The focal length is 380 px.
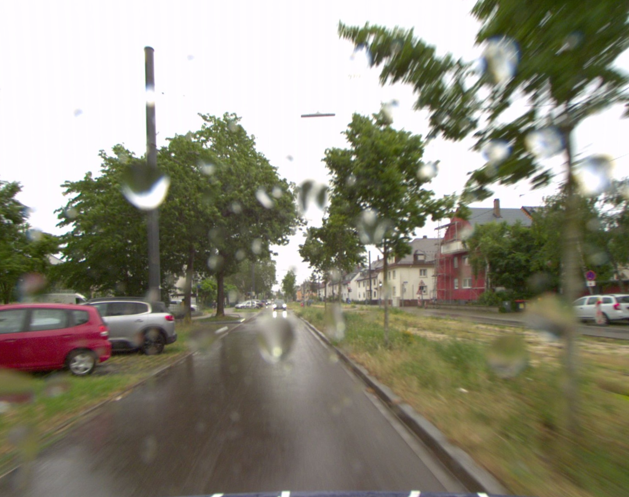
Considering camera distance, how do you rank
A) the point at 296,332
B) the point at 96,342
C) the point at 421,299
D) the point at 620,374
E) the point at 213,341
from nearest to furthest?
the point at 96,342, the point at 620,374, the point at 213,341, the point at 296,332, the point at 421,299

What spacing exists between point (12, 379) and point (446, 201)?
969cm

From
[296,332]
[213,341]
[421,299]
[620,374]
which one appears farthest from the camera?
[421,299]

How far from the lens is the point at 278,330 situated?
19591mm

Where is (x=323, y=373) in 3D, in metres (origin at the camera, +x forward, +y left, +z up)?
(8.12, -0.18, -2.73)

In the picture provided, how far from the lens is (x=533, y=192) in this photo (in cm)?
368

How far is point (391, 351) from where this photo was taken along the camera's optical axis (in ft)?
30.1

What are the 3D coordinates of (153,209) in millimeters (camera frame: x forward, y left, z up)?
(14257, 6059, 1448)

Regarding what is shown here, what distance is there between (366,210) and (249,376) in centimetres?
499

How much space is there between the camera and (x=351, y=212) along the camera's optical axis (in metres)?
9.81

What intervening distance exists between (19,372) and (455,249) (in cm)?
4635

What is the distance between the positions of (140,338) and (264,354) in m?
3.58

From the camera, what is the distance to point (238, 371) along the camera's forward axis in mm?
8639

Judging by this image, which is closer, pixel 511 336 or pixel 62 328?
pixel 62 328

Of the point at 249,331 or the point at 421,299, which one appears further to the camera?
the point at 421,299

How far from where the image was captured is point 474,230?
42433mm

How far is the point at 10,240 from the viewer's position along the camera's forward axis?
14.9 m

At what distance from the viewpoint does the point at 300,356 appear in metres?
10.7

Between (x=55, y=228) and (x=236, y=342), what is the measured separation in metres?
17.0

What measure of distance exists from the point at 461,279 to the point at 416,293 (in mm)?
15781

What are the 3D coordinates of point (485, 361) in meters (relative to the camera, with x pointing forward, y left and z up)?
(7.53, -3.30, -2.22)

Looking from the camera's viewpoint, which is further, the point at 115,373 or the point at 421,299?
the point at 421,299

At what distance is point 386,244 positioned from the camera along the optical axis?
8.93m
